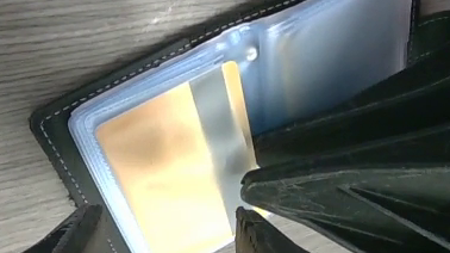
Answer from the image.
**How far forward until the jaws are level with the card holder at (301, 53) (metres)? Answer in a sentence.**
To be level with the card holder at (301, 53), the gripper must still advance 0.056 m.

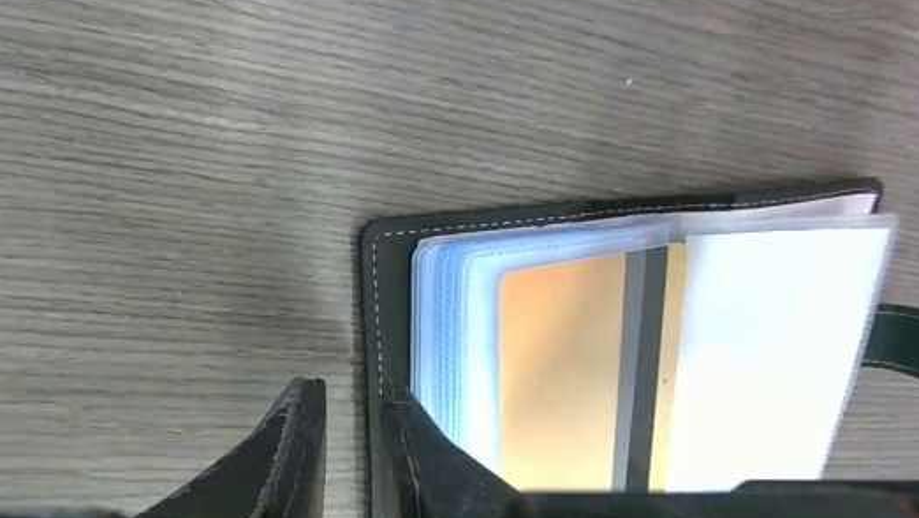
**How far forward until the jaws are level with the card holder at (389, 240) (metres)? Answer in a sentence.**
To be level with the card holder at (389, 240), the gripper must still advance 0.032 m.

